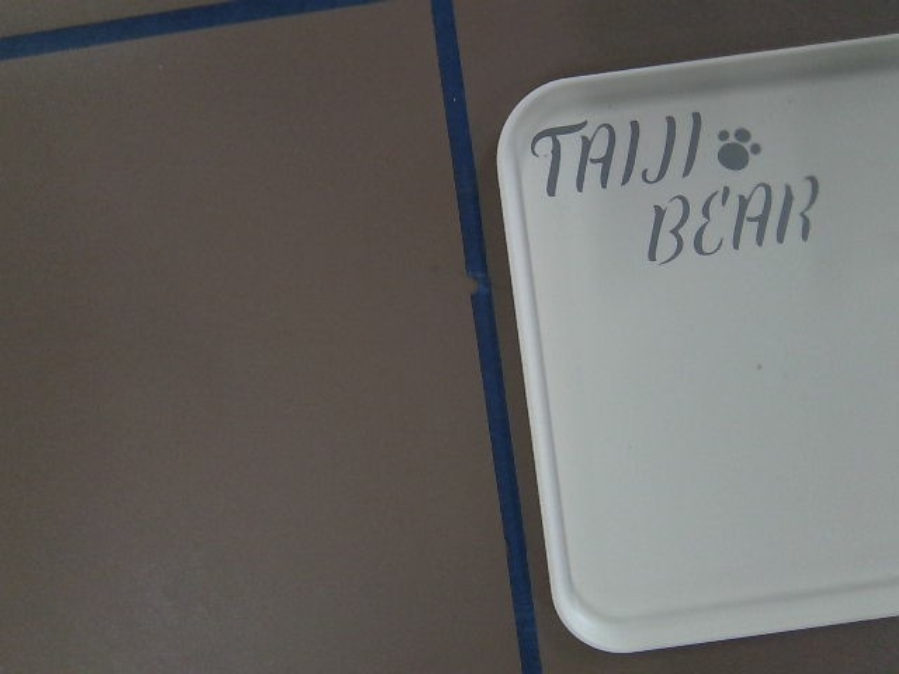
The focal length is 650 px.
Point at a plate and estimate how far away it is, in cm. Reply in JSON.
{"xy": [731, 423], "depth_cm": 31.2}
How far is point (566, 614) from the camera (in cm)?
31.5
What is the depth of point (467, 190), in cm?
30.4
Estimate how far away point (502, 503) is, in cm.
31.8
